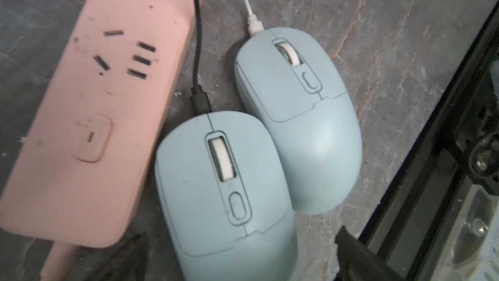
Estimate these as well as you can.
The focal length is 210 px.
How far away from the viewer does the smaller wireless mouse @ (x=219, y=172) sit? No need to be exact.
Roughly 0.09 meters from the viewpoint.
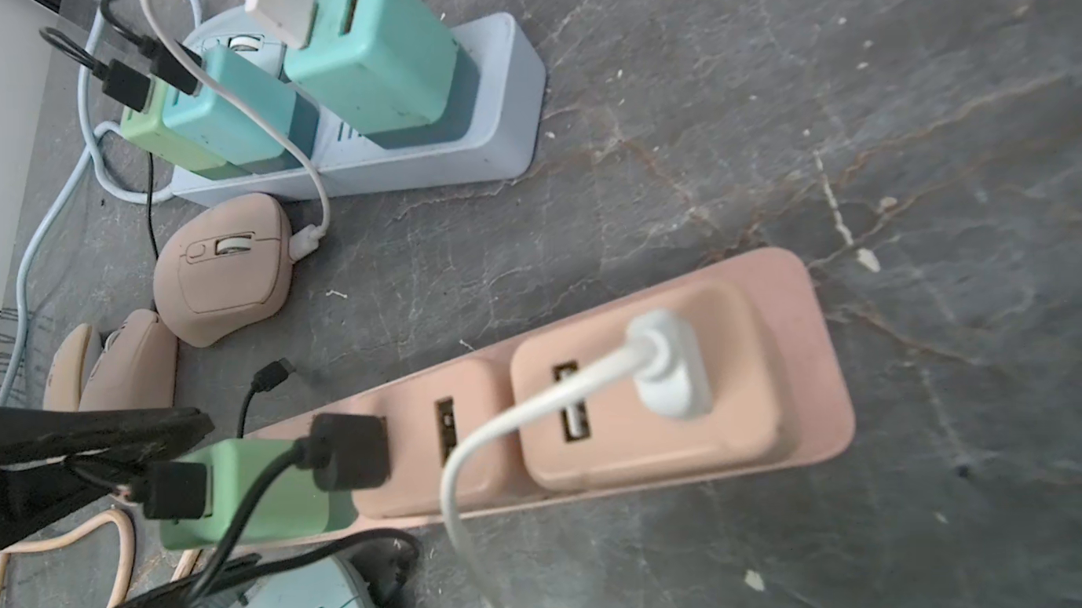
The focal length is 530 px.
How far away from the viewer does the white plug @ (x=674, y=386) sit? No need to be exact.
Roughly 0.07 meters from the viewpoint.
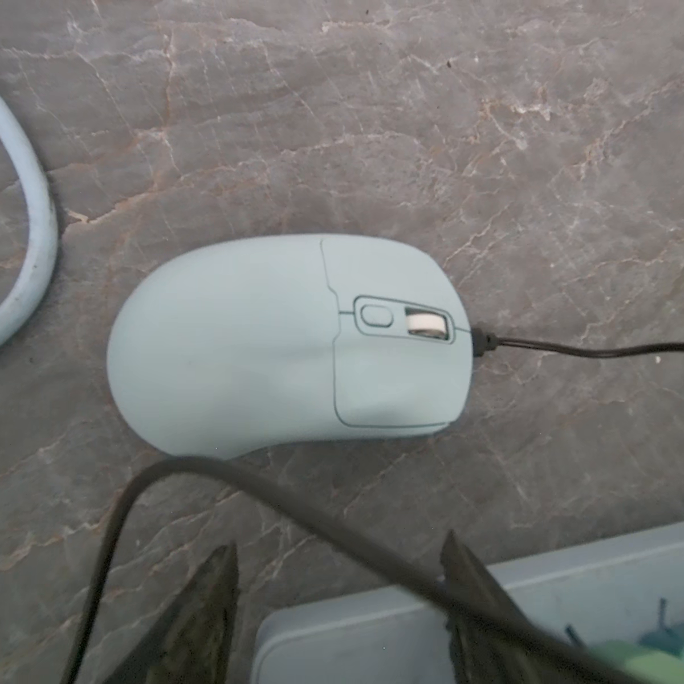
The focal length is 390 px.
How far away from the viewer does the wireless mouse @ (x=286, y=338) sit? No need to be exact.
Roughly 0.09 meters from the viewpoint.
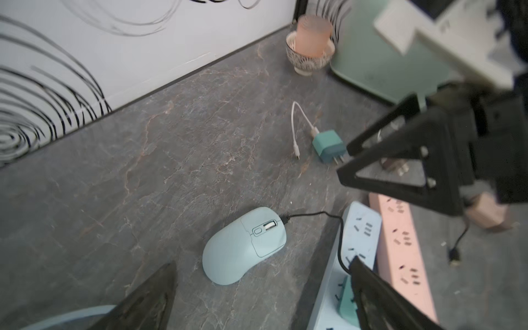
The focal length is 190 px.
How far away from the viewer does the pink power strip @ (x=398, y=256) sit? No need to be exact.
Roughly 0.23 meters from the viewpoint.
